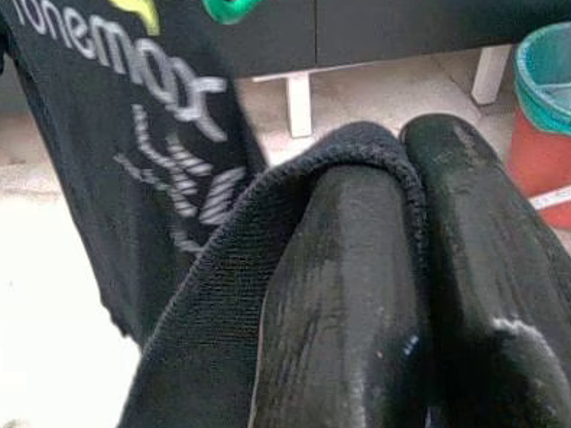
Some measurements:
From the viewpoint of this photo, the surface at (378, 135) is 8.4 cm away.
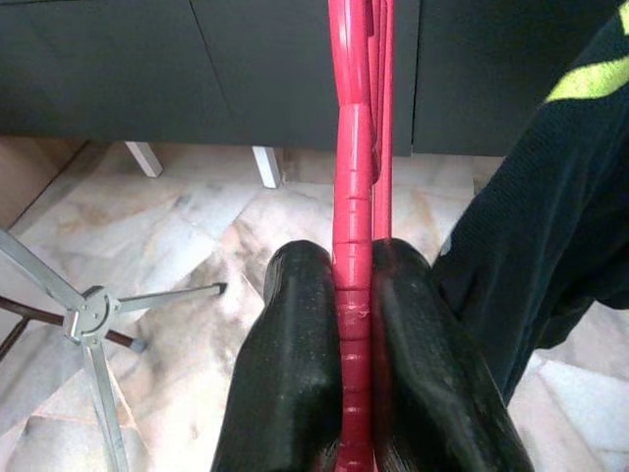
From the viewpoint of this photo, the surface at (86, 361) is 57.5 cm away.
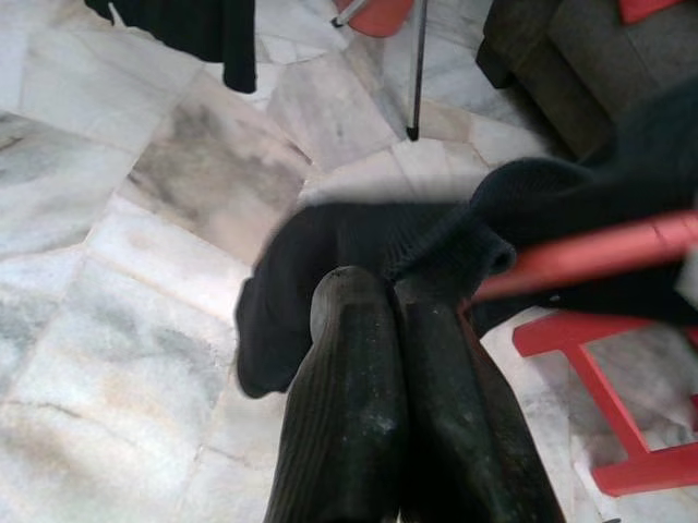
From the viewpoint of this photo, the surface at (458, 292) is 8.8 cm away.
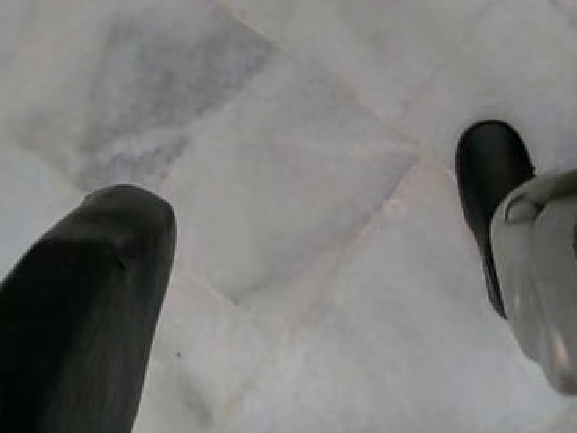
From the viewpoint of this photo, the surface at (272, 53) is 63.5 cm away.
